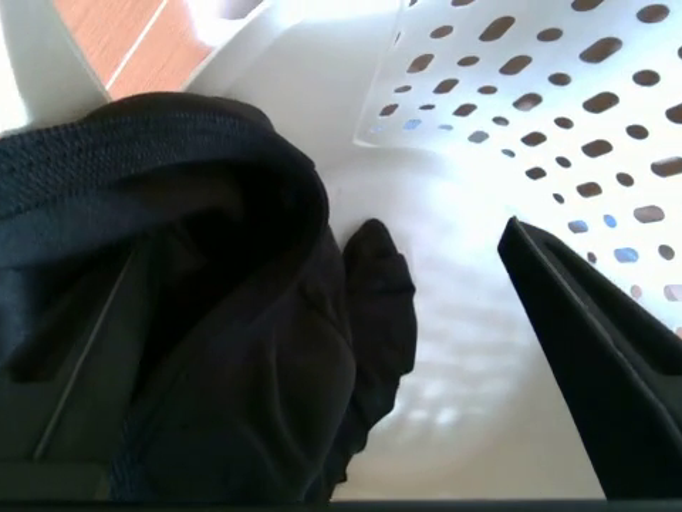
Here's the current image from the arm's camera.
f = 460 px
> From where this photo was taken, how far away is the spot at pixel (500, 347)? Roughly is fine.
Depth: 45 cm.
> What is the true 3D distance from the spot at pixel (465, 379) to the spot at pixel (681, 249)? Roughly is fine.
~20 cm
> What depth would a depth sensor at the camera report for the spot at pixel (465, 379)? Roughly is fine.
45 cm from the camera.
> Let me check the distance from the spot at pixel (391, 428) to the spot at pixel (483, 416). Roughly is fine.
approx 9 cm
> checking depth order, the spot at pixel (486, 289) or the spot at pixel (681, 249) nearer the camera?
That would be the spot at pixel (681, 249).
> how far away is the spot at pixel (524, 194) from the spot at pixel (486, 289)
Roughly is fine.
The distance is about 10 cm.
